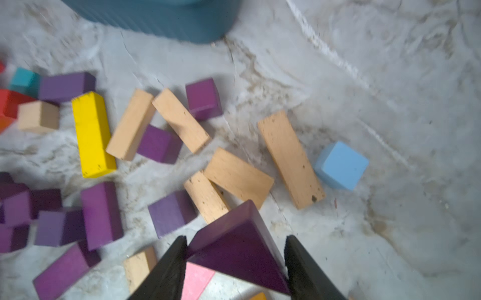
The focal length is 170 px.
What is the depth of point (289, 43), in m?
0.20
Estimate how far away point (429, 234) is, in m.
0.16
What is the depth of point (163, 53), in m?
0.21
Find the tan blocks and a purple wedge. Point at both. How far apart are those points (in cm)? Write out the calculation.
Tan blocks: pixel (239, 177), depth: about 15.2 cm
Purple wedge: pixel (234, 249), depth: about 8.1 cm
Difference across the image: about 2.2 cm
Depth difference = 15.2 - 8.1 = 7.1 cm
Straight-line distance = sqrt(difference across the image^2 + depth difference^2) = sqrt(2.2^2 + 7.1^2) = 7.4 cm
